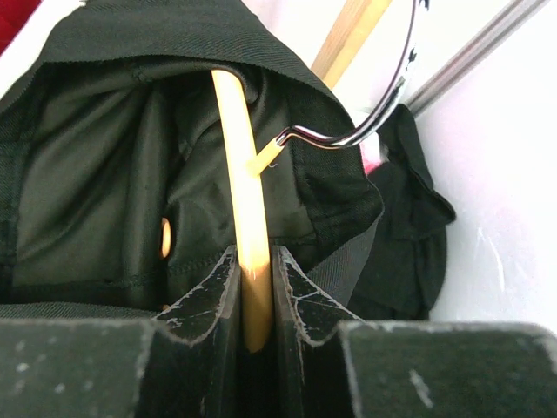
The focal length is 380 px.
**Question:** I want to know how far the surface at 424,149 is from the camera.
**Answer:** 75.3 centimeters from the camera.

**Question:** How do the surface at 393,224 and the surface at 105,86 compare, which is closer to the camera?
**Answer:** the surface at 105,86

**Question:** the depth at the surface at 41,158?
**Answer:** Around 17.8 centimeters.

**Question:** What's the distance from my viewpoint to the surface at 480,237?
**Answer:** Estimated at 58.6 centimeters.

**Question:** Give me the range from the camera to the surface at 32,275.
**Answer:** The surface at 32,275 sits about 18.0 centimeters away.

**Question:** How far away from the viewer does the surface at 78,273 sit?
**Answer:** The surface at 78,273 sits about 18.6 centimeters away.

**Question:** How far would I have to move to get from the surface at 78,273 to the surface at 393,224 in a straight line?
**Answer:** About 55.3 centimeters, straight-line.

